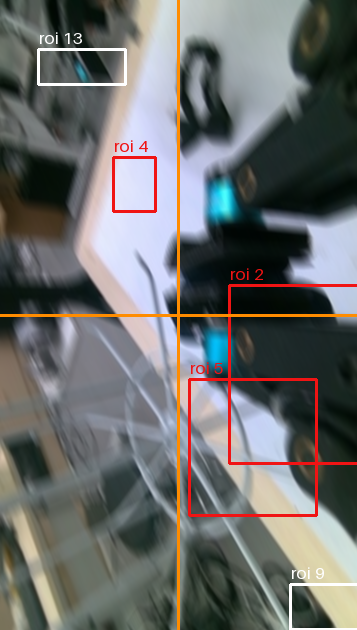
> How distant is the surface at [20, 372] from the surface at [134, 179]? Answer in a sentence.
Taking depth into account, the surface at [134, 179] and the surface at [20, 372] are 288 cm apart.
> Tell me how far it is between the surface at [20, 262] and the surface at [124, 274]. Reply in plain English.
Straight-line distance, the surface at [20, 262] to the surface at [124, 274]: 301 cm.
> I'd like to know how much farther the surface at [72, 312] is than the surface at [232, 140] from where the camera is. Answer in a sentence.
Taking the surface at [232, 140] as the reference, the surface at [72, 312] is farther away by 190 cm.
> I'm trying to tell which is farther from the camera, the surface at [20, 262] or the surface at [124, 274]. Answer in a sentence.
Comparing the surface at [20, 262] with the surface at [124, 274], the object at greater depth is the surface at [20, 262].
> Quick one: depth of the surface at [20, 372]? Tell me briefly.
The surface at [20, 372] is at a depth of 297 cm.
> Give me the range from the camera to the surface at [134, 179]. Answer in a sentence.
From the lens, the surface at [134, 179] is about 56 cm away.
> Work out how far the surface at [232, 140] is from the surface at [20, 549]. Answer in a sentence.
The surface at [232, 140] and the surface at [20, 549] sit about 155 cm from each other.
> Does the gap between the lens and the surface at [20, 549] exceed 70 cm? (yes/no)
yes
